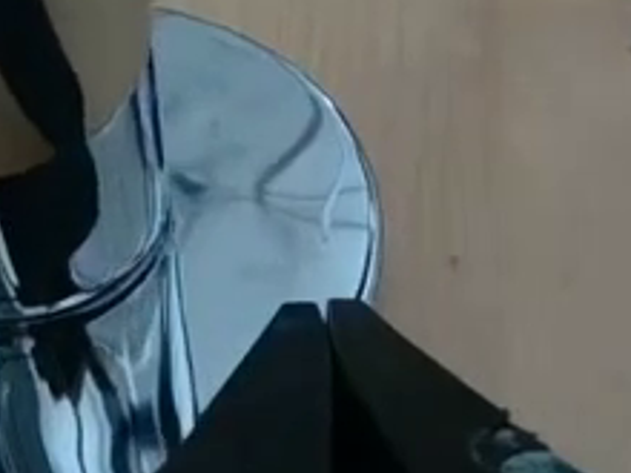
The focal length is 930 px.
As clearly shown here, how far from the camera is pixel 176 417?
12.4 centimetres

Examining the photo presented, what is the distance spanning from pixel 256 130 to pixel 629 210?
0.062 meters

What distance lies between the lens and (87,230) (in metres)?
0.105

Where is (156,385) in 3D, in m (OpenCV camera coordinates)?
(-0.022, 0.020, 0.125)

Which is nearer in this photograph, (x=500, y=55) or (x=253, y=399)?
(x=253, y=399)

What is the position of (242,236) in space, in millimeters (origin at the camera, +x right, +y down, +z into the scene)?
(-11, 0, 141)

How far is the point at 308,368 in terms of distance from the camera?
0.087 meters

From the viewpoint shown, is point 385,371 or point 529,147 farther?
point 529,147

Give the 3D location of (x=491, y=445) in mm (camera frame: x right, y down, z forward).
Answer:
(13, 16, 73)

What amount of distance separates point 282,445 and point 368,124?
98 millimetres

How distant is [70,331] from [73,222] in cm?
1.9

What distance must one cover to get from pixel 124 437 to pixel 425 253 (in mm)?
54

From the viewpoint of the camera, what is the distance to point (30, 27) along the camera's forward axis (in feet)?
0.269

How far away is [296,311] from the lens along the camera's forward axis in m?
0.104

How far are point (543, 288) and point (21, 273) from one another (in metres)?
0.078

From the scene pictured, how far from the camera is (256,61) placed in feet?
0.541

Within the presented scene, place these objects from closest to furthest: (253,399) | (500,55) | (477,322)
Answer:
(253,399) → (477,322) → (500,55)

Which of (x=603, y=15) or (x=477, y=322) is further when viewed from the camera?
(x=603, y=15)

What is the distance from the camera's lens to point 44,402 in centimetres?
11.9

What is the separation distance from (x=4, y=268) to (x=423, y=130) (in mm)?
82

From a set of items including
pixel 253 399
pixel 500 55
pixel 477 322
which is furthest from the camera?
pixel 500 55

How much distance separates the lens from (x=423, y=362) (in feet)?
0.294

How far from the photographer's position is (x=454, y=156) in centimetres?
15.9
